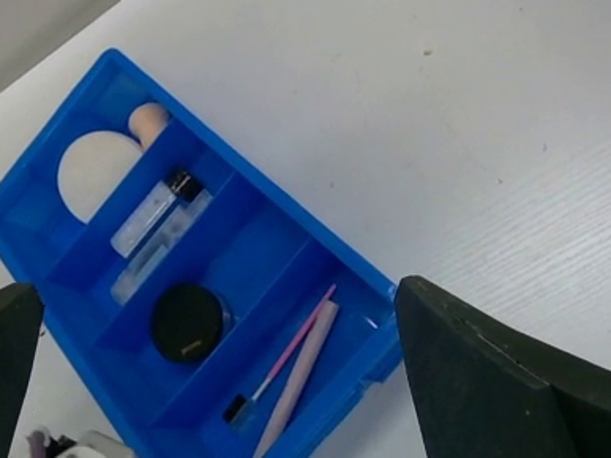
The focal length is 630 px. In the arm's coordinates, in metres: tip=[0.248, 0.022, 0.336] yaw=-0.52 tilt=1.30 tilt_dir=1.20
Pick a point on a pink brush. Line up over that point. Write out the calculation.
Pink brush: at (240, 405)
Spot straight below the gripper: (458, 398)
Gap right in the image ≈ -0.155 m
Gap up in the image ≈ 0.002 m
Image right, in the arm's axes = (cos(yaw), sin(yaw)) = (cos(-0.52), sin(-0.52)) = (0.868, -0.497)
Image up, in the arm's axes = (-sin(yaw), cos(yaw)) = (0.497, 0.868)
Move = gap right × image right + gap up × image up = -0.155 × (0.868, -0.497) + 0.002 × (0.497, 0.868) = (-0.134, 0.079) m
New position = tip + move = (0.248, 0.022) + (-0.134, 0.079) = (0.114, 0.101) m
Distance to move = √((-0.134)² + 0.079²) = 0.156 m
Lined up to begin with (within 0.02 m)? 0.156 ≥ 0.02, so no
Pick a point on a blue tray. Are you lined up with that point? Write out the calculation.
Blue tray: at (258, 250)
Spot straight below the gripper: (458, 398)
Gap right in the image ≈ -0.136 m
Gap up in the image ≈ 0.120 m
Image right, in the arm's axes = (cos(yaw), sin(yaw)) = (cos(-0.52), sin(-0.52)) = (0.868, -0.497)
Image up, in the arm's axes = (-sin(yaw), cos(yaw)) = (0.497, 0.868)
Move = gap right × image right + gap up × image up = -0.136 × (0.868, -0.497) + 0.120 × (0.497, 0.868) = (-0.058, 0.172) m
New position = tip + move = (0.248, 0.022) + (-0.058, 0.172) = (0.190, 0.194) m
Distance to move = √((-0.058)² + 0.172²) = 0.182 m
Lined up (within 0.02 m)? 0.182 ≥ 0.02, so no
